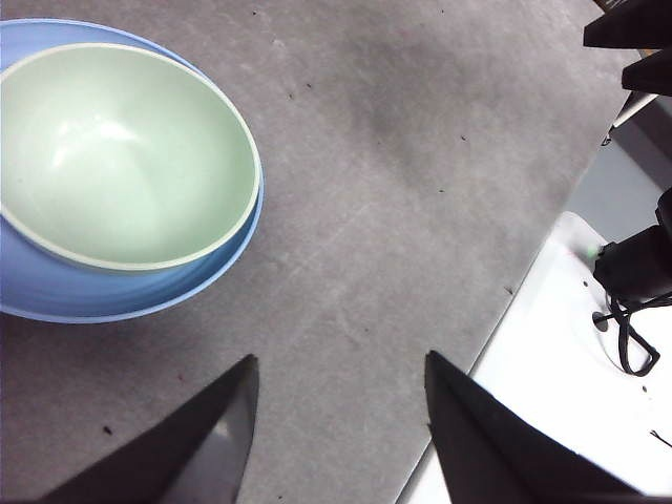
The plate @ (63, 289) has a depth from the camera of 9.2 inches.
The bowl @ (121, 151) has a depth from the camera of 11.6 inches.
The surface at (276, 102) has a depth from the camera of 15.1 inches.
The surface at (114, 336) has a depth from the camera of 10.4 inches.
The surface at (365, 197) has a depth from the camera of 15.2 inches.
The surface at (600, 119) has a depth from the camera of 24.5 inches.
